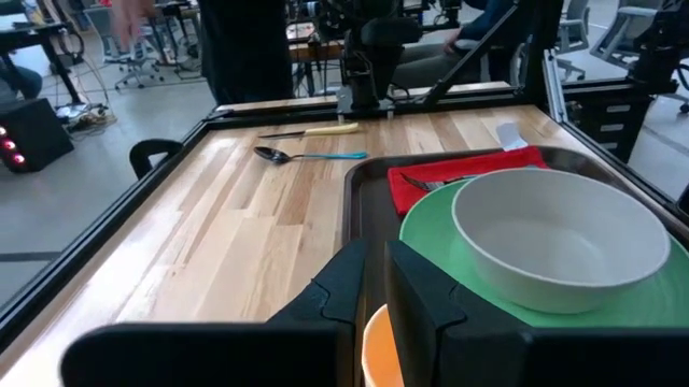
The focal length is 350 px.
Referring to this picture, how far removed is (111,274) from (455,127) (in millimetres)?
620

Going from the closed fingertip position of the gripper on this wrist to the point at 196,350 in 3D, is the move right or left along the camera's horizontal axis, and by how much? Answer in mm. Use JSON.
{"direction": "left", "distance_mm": 25}

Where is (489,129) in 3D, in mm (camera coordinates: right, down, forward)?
(274, -129, 668)

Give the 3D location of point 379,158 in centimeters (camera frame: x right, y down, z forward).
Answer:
(5.3, -6.2, 57.2)

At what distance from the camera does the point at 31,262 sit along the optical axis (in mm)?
1851

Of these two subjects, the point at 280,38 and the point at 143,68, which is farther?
the point at 143,68

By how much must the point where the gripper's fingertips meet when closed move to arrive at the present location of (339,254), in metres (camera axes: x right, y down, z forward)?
(-0.012, -0.004, -0.017)

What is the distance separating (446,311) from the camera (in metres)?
0.064

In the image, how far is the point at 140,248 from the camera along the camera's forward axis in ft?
1.525

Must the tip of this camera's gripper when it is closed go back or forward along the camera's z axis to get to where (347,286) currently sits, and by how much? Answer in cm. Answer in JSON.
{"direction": "back", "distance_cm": 3.5}

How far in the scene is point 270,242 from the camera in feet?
1.482

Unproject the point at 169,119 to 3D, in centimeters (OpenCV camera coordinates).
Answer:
(-184.4, -79.9, 360.7)

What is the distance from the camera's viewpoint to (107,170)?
2752 millimetres

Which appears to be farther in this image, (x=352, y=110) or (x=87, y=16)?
(x=87, y=16)

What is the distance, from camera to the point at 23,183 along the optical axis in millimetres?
2700

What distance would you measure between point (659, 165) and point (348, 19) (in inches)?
91.72

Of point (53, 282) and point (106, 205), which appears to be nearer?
point (53, 282)

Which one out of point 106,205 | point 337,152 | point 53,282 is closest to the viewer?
point 53,282

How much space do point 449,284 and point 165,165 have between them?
0.686m

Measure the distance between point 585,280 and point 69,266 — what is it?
1.914 feet

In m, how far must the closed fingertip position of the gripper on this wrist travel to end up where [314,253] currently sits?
0.323

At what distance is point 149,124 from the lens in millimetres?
3578

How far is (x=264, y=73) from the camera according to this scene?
1067mm

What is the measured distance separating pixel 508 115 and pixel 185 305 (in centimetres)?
67.9

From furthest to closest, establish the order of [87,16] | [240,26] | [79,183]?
[87,16] → [79,183] → [240,26]

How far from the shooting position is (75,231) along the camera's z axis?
2.054m

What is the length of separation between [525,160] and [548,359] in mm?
561
